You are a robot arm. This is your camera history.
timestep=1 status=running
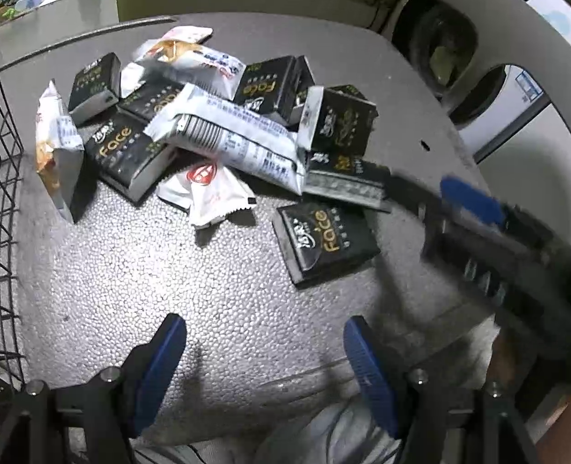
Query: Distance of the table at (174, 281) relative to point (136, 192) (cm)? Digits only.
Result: 6.4
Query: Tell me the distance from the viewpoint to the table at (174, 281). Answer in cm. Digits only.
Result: 16.0
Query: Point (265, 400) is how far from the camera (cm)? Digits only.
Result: 14.8
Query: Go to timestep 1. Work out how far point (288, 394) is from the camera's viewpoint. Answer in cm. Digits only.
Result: 15.2
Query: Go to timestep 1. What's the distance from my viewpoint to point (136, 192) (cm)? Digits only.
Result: 16.4
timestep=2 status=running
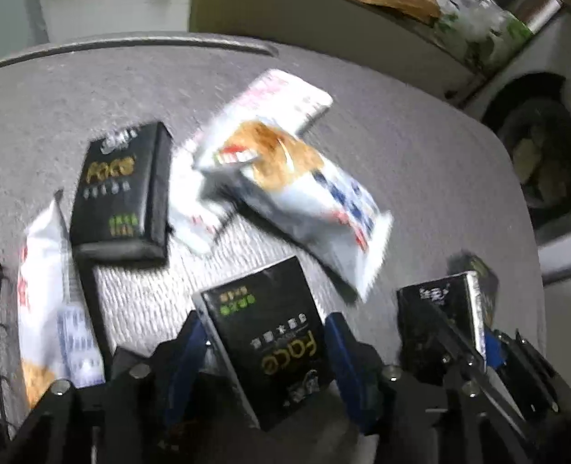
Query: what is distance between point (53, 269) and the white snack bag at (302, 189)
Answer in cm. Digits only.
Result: 11.1
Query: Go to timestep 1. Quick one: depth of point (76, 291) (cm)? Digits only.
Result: 14.0
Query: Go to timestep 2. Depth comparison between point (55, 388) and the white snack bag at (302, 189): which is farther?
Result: white snack bag at (302, 189)
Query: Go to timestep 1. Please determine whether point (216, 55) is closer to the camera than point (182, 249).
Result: no
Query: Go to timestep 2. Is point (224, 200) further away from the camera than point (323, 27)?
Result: no
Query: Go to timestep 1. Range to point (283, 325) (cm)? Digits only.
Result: 16.7
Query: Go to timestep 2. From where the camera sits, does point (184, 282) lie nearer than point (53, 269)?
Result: no
